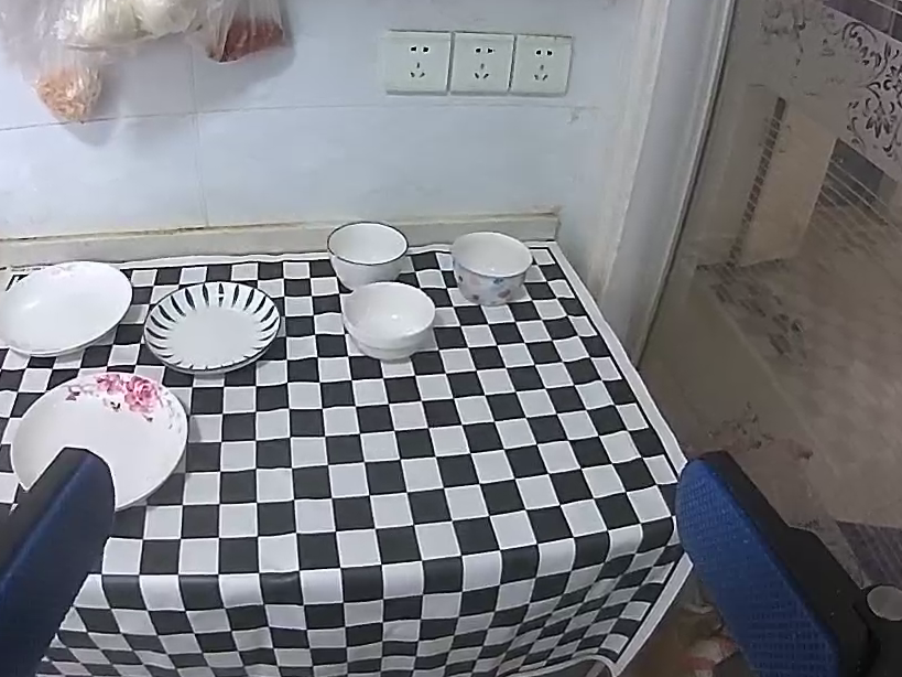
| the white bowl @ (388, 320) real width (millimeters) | 111 |
